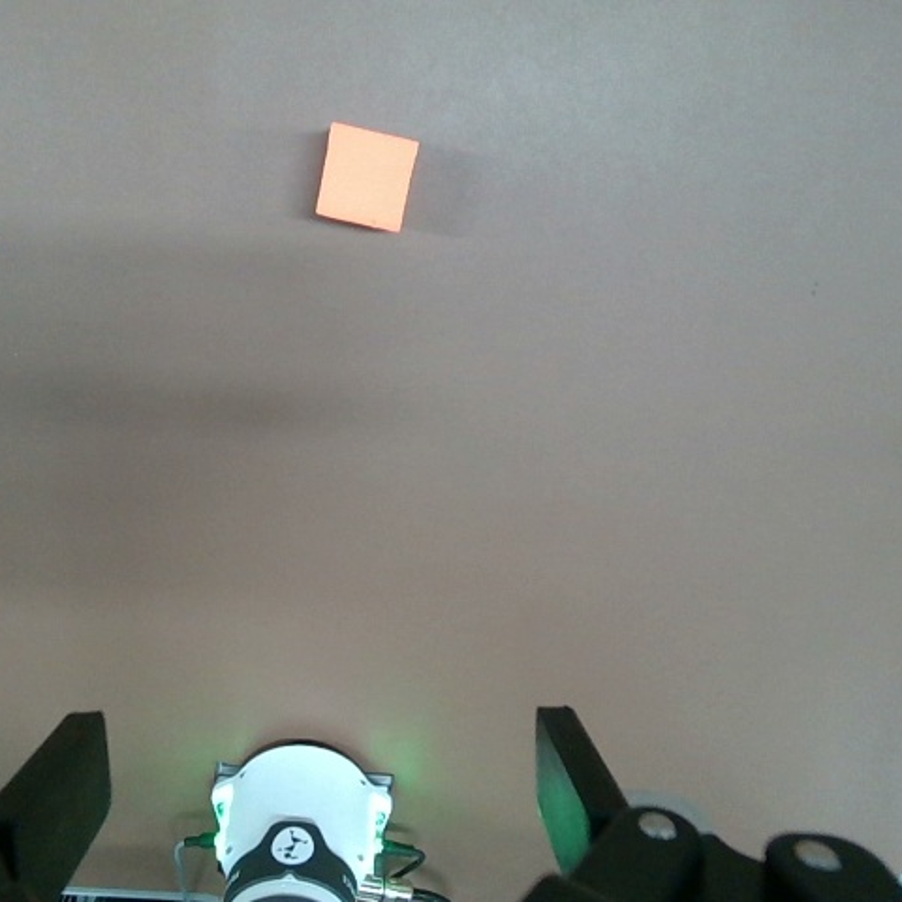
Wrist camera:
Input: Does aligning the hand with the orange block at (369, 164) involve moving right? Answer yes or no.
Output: yes
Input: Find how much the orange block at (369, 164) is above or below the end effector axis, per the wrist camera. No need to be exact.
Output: up 22 centimeters
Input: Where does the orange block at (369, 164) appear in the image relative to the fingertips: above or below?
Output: above
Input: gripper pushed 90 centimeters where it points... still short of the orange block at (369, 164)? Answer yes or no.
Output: no
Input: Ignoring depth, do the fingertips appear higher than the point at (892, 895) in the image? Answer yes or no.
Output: yes
